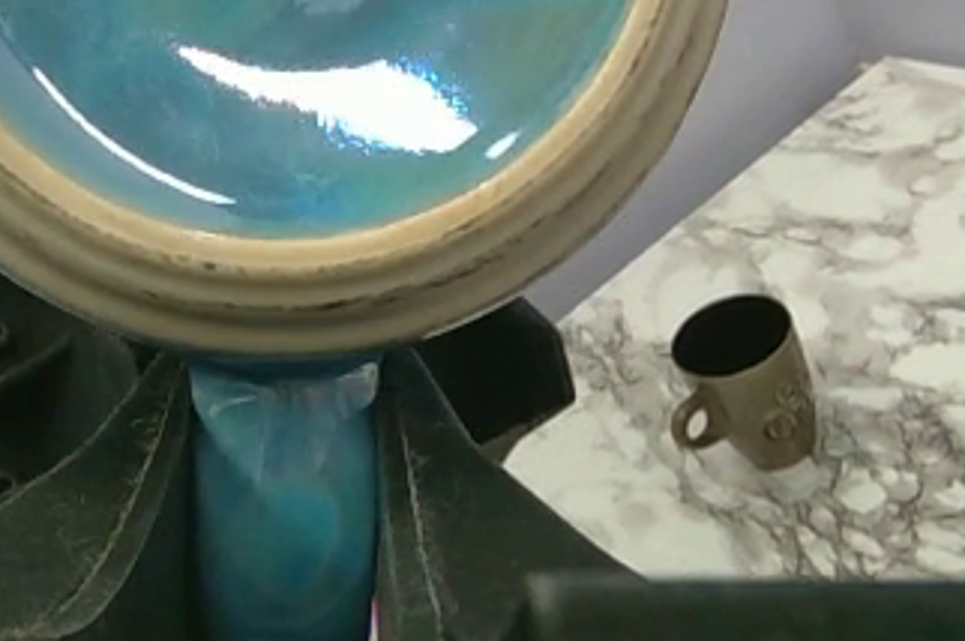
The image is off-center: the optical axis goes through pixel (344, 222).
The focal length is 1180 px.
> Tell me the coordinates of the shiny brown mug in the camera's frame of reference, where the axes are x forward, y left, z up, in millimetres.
(664, -223, -73)
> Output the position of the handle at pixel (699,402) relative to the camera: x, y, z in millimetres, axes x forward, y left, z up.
(634, -192, -98)
